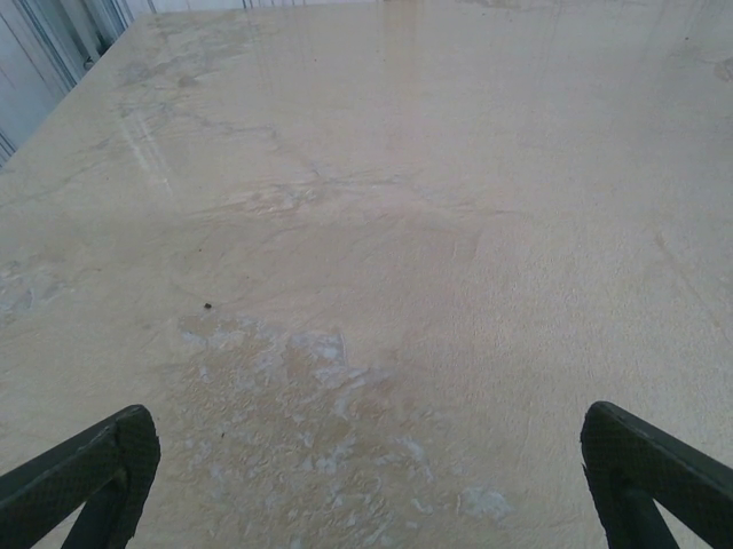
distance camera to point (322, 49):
34.2 cm
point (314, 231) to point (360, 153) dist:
6.4 cm
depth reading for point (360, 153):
25.6 cm
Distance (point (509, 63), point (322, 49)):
14.0 cm
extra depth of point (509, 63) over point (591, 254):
11.1 cm
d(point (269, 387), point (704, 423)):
15.2 cm
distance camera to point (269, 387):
17.0 cm
